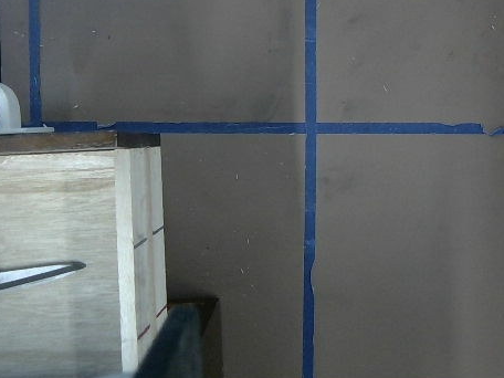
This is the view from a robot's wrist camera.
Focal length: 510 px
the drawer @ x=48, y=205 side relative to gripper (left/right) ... left
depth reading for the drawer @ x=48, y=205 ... 341 mm
